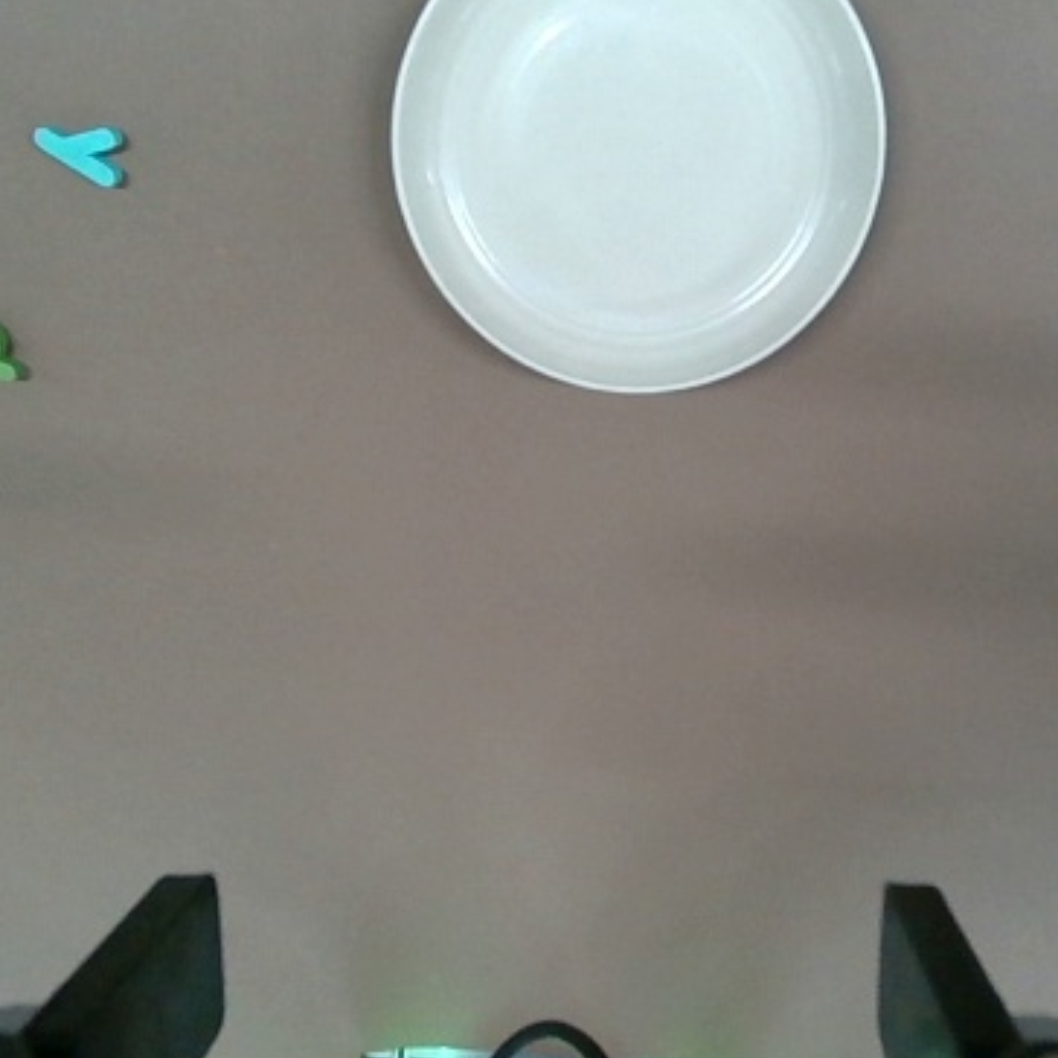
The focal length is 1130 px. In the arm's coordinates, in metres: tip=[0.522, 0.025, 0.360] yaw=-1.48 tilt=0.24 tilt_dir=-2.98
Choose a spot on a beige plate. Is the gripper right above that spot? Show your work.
Beige plate: pixel (637, 135)
Going straight down, the gripper lands at: (586, 355)
Offset right in the image ≈ 0.023 m
Offset up in the image ≈ 0.091 m
Image right, in the arm's axes = (cos(yaw), sin(yaw)) = (cos(-1.48), sin(-1.48)) = (0.091, -0.996)
Image up, in the arm's axes = (-sin(yaw), cos(yaw)) = (0.996, 0.091)
Move = offset right × image right + offset up × image up = 0.023 × (0.091, -0.996) + 0.091 × (0.996, 0.091) = (0.093, -0.015) m
Target = tip + move = (0.522, 0.025) + (0.093, -0.015) = (0.615, 0.010) m
Distance to move = √(0.093² + (-0.015)²) = 0.094 m
Lined up (within 0.02 m)? 0.094 ≥ 0.02, so no
